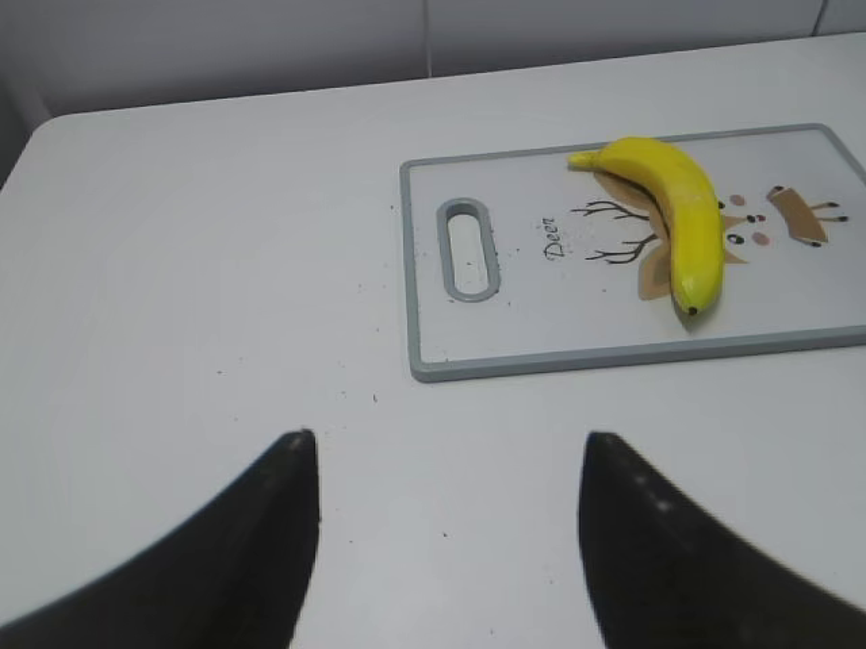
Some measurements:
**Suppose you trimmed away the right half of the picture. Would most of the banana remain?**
no

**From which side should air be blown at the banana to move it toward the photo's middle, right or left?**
right

